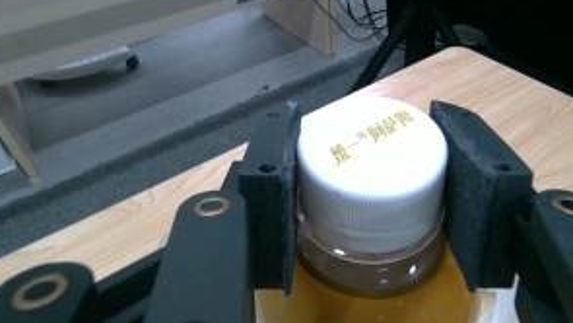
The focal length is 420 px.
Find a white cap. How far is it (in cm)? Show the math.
Position in the image: (370, 141)
Endpoints: (300, 175), (441, 175)
Size in the image = 441 - 300 = 141 px
Physical size ≈ 2.7 cm
Depth = focal length · physical size / size in the image = 420 · 2.7 / 141 = 8.0 cm
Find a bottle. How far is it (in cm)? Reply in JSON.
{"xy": [381, 294], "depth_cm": 8.1}
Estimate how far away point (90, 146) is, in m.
1.422
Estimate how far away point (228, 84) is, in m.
1.669
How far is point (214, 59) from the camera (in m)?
1.829
